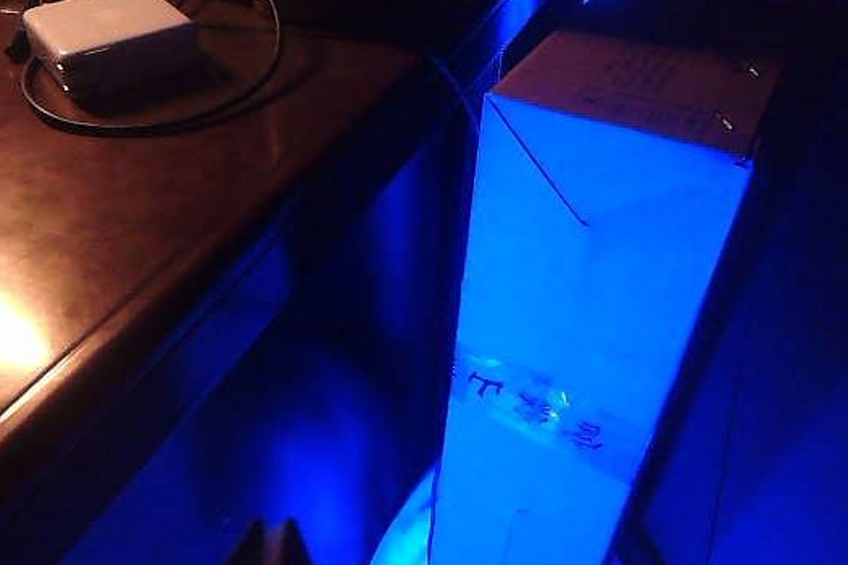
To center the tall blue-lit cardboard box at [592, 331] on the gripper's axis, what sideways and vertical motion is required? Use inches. right 5.2 inches and down 5.9 inches
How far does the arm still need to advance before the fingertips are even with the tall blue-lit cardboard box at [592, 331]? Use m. 0.238 meters
